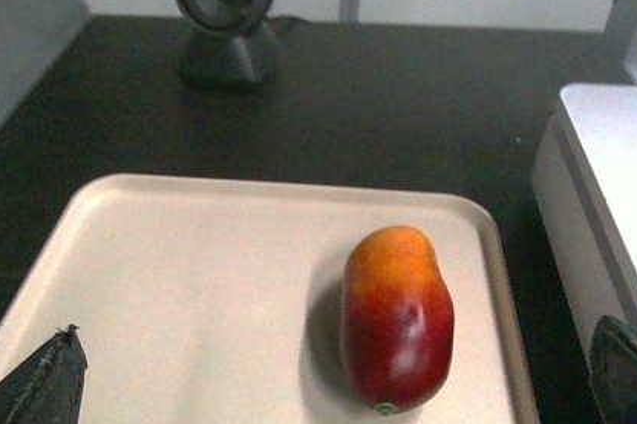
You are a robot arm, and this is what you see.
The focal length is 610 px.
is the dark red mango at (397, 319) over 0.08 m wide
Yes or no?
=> No
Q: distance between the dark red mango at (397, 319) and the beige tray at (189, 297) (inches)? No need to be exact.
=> Somewhere around 6 in.
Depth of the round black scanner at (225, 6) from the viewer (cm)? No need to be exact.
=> It's about 55 cm away.
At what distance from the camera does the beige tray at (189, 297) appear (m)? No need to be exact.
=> Depth: 0.39 m.
